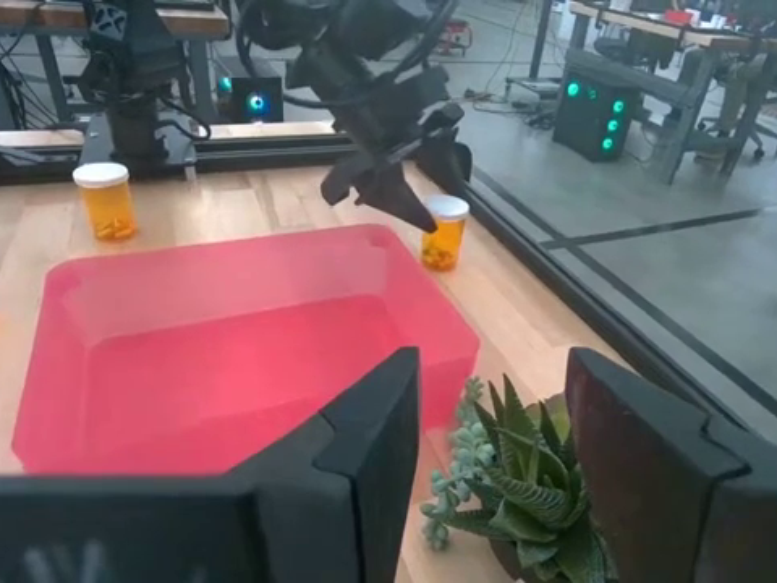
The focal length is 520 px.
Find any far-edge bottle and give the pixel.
<444, 230>
